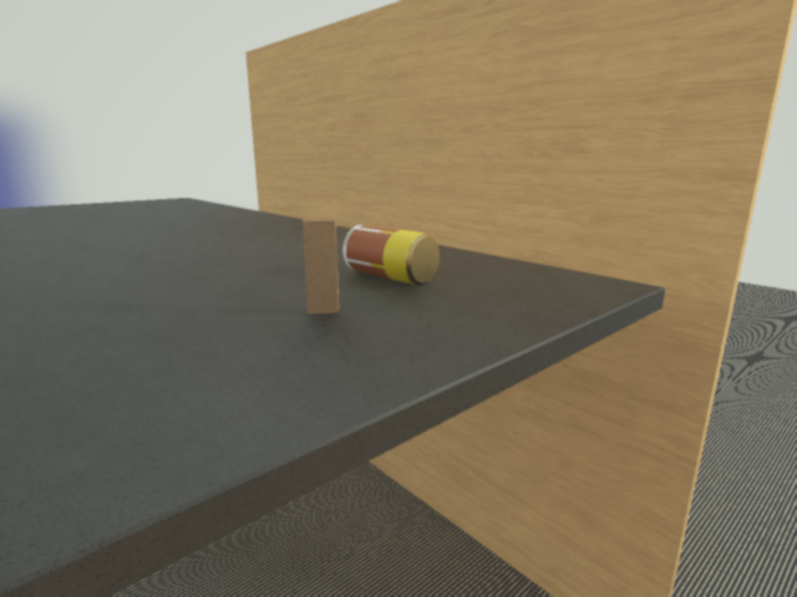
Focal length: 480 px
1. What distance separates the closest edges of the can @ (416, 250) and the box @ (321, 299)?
around 11 cm
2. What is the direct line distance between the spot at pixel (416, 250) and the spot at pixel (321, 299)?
around 15 cm
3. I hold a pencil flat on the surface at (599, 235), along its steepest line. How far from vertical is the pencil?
around 0 deg
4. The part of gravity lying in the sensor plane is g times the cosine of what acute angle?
around 17 deg
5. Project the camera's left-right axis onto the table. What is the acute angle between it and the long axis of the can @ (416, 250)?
around 41 deg
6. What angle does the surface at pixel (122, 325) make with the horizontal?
around 0 deg
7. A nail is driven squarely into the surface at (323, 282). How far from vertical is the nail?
around 90 deg
